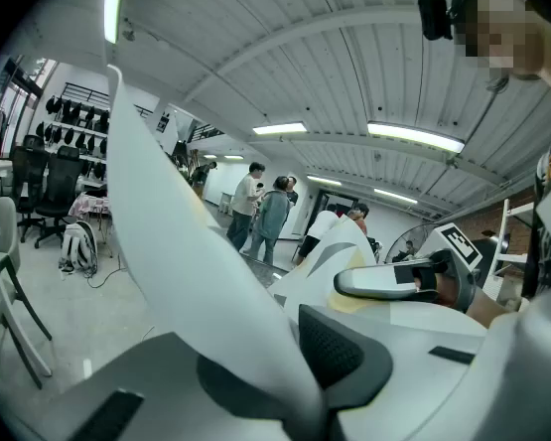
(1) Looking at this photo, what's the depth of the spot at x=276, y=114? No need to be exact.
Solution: 282 cm
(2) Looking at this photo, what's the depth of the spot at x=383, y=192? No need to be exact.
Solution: 350 cm
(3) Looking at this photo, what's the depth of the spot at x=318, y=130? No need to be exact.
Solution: 284 cm
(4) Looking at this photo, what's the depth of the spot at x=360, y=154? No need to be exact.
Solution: 295 cm
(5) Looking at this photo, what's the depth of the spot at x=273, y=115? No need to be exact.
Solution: 288 cm
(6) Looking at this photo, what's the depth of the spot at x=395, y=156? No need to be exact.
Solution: 235 cm
